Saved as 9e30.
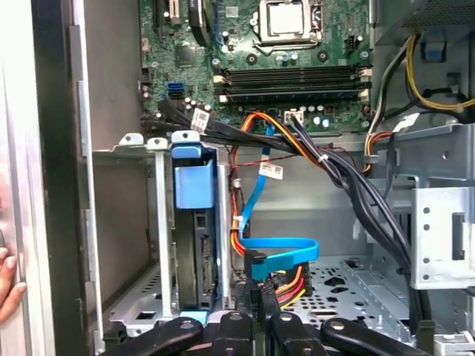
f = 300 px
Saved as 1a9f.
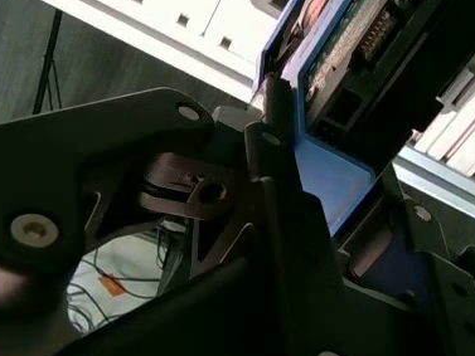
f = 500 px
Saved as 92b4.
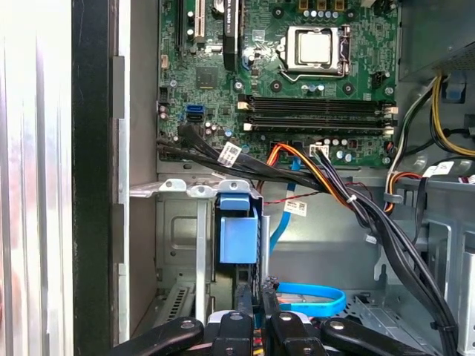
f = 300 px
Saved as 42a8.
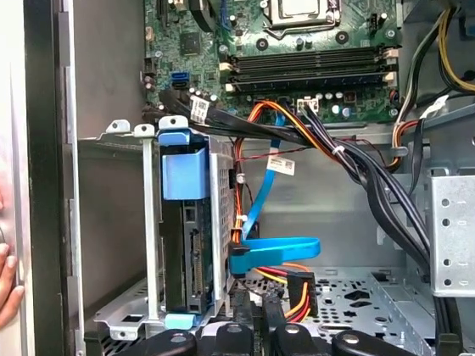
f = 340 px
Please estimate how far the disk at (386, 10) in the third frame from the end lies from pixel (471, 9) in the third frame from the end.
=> roughly 2.0 cm
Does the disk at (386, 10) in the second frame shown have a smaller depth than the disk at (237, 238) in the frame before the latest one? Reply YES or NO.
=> YES
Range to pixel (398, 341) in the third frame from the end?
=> roughly 8.5 cm
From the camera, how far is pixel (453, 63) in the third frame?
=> roughly 25.7 cm
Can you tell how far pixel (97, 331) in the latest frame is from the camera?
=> roughly 19.1 cm
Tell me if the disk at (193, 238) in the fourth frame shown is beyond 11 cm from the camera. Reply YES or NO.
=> YES
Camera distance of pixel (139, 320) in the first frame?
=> roughly 19.3 cm
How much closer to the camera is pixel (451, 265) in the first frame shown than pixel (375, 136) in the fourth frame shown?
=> 14.5 cm
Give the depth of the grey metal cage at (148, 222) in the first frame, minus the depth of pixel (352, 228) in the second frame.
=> 19.7 cm
